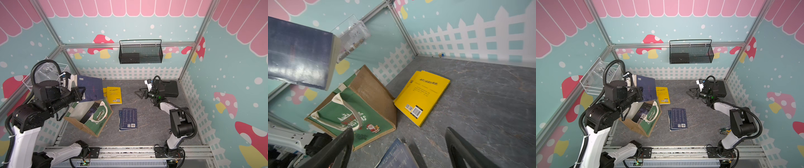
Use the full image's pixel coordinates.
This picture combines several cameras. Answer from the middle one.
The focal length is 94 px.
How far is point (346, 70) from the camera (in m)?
0.672
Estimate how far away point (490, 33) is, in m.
0.326
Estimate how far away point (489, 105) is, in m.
0.259
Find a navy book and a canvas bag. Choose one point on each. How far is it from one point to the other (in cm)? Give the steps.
Navy book: pixel (296, 50), depth: about 22.2 cm
Canvas bag: pixel (362, 116), depth: about 36.0 cm
Offset in the image plane: about 21.7 cm
Depth offset = 36.0 - 22.2 = 13.8 cm
Straight-line distance = sqrt(offset in the image plane^2 + depth offset^2) = sqrt(21.7^2 + 13.8^2) = 25.7 cm
